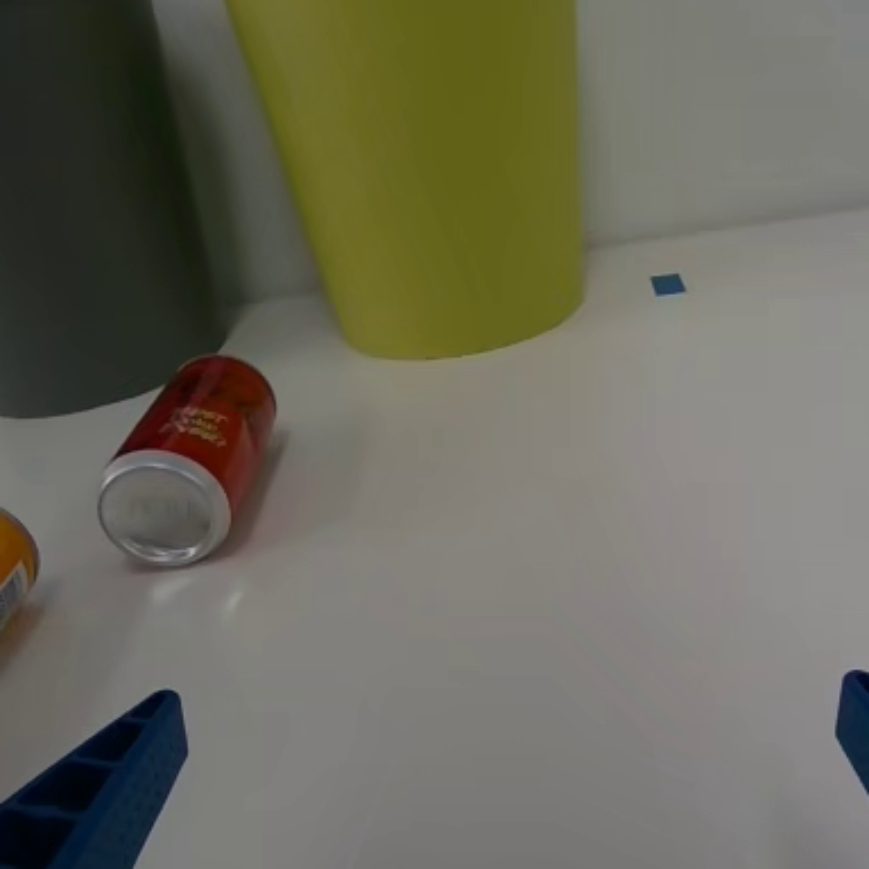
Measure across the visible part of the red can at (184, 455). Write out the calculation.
Real size ~ 5.0 cm
Endpoints: (133, 430), (248, 488)
Size in the image = sqrt((248 - 133)**2 + (488 - 430)**2) = 129 px
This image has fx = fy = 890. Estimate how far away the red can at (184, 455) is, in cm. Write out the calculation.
Distance from the camera = focal length * real size / size in the image = 890 * 5.0 / 129 = 34.5 cm
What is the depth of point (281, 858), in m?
0.227
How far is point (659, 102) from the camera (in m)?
0.613
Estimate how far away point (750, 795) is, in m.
0.223
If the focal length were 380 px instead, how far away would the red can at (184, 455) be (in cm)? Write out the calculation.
Distance from the camera = focal length * real size / size in the image = 380 * 5.0 / 129 = 14.7 cm
